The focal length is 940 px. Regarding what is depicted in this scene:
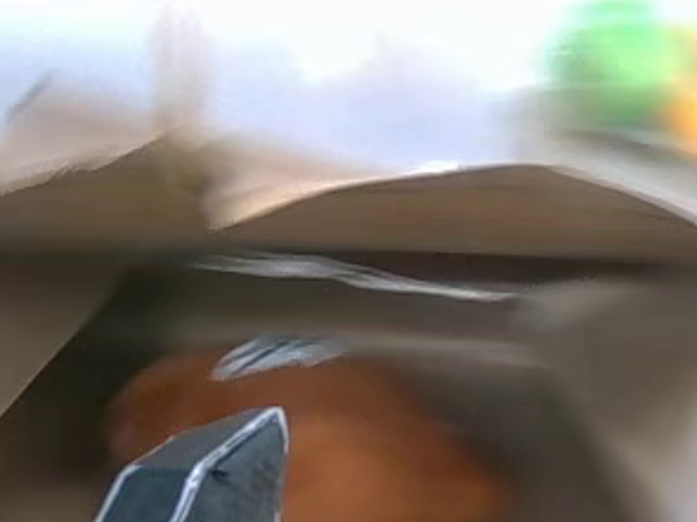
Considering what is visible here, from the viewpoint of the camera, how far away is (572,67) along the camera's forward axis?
0.45 m

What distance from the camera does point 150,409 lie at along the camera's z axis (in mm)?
216

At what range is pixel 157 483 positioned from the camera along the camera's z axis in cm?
7.6

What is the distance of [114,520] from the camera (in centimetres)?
7.3

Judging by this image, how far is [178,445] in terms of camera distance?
86 millimetres

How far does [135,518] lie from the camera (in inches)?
2.86

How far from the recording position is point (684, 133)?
0.45 metres

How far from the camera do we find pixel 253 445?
91mm
